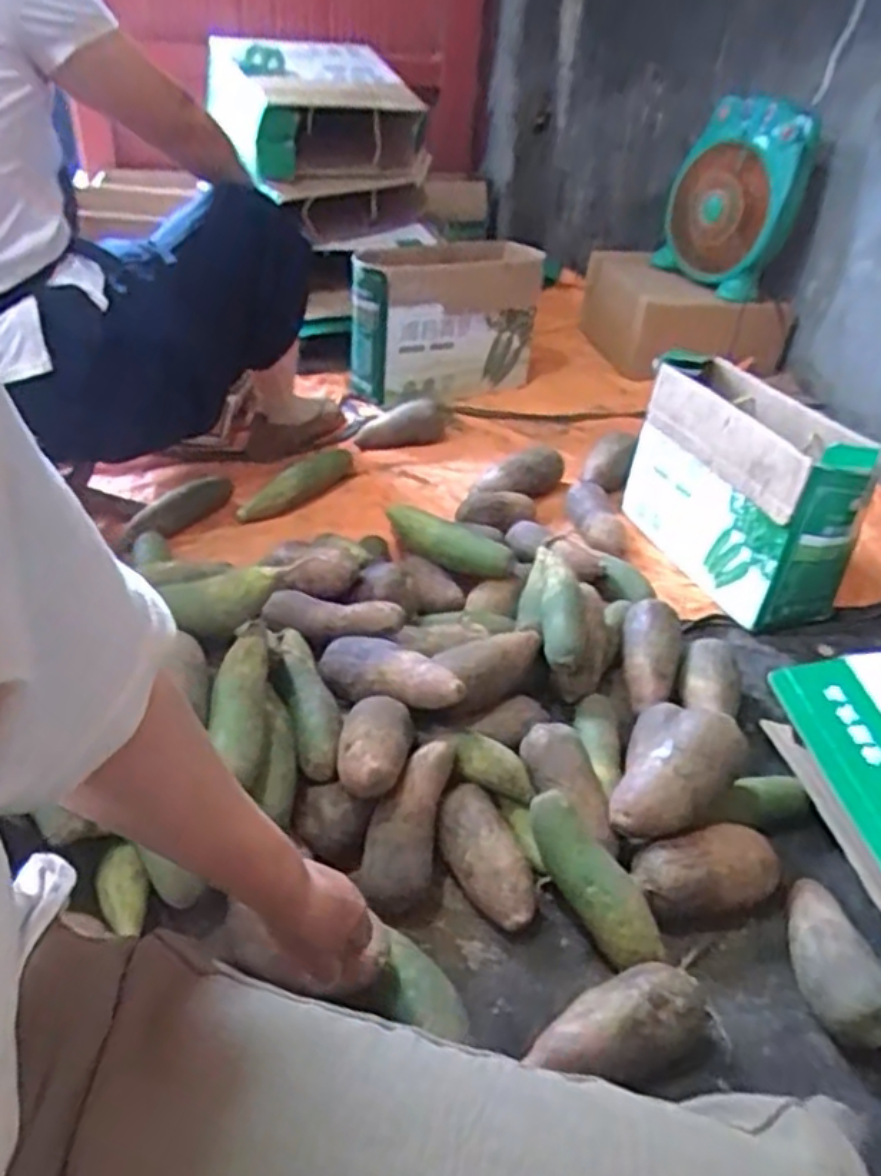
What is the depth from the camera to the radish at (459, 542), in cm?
120.5
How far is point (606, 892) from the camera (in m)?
0.778
